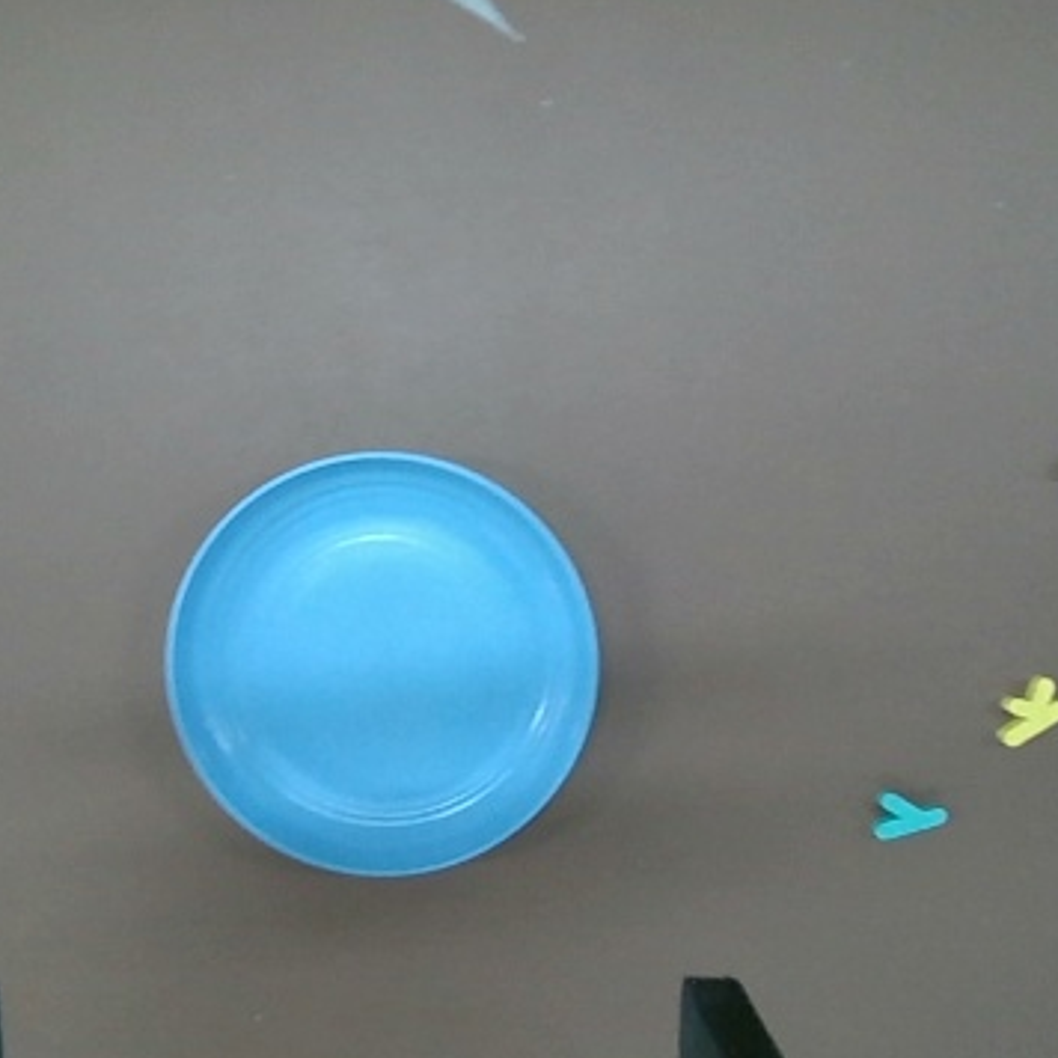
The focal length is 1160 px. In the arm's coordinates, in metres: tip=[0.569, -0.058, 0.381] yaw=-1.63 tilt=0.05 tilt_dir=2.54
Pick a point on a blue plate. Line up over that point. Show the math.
Blue plate: pixel (384, 643)
Where the gripper would land: (415, 597)
Gap right in the picture ~ -0.015 m
Gap up in the picture ~ -0.021 m
Picture right, in the arm's axes = (cos(yaw), sin(yaw)) = (cos(-1.63), sin(-1.63)) = (-0.059, -0.998)
Picture up, in the arm's axes = (-sin(yaw), cos(yaw)) = (0.998, -0.059)
Move = gap right * picture right + gap up * picture up = -0.015 * (-0.059, -0.998) + (-0.021) * (0.998, -0.059) = (-0.020, 0.016) m
Target = tip + move = (0.569, -0.058) + (-0.020, 0.016) = (0.549, -0.042) m
Length of the move = sqrt((-0.020)**2 + 0.016**2) = 0.026 m
Lined up already (within 0.02 m)? 0.026 >= 0.02, so no
